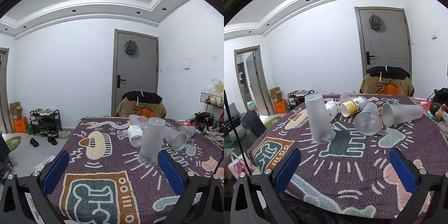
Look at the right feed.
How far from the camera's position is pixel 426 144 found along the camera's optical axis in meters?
0.223

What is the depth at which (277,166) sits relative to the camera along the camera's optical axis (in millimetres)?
71

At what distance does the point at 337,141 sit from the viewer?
1.090 feet

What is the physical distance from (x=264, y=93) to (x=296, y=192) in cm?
307.4

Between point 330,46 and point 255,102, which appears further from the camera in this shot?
point 255,102

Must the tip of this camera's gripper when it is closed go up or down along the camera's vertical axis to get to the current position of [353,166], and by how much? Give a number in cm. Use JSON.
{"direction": "down", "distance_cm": 9.2}

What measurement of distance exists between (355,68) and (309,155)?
5.761 feet

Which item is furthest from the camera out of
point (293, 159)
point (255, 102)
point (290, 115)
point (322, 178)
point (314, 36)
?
point (255, 102)

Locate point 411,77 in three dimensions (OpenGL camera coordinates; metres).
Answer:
(1.296, 0.633, -1.452)

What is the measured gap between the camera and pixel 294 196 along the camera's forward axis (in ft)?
0.570

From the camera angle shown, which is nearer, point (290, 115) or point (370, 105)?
point (370, 105)

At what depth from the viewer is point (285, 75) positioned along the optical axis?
224.1 cm

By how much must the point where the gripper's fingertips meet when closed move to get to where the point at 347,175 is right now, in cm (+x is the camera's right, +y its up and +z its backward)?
(1.3, -10.5, -9.2)

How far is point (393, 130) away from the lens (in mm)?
327

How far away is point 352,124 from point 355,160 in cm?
17.8

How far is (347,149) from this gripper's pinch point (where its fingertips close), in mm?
183

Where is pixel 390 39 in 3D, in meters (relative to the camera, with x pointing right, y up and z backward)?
(0.861, 1.240, -1.289)

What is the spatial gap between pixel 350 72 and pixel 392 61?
2.542 feet

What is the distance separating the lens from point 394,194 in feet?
0.470

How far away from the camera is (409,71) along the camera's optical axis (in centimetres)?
142.7

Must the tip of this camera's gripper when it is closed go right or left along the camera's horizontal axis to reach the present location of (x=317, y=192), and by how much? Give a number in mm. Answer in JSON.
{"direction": "left", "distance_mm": 57}

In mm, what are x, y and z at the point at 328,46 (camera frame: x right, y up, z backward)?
(-157, 1202, -1683)

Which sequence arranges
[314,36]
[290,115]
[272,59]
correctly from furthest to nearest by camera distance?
[272,59] → [314,36] → [290,115]

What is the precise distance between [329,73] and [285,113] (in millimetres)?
1553

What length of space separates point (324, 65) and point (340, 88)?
0.551 m

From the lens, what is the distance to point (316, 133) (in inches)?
12.84

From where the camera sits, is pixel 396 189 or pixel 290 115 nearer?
pixel 396 189
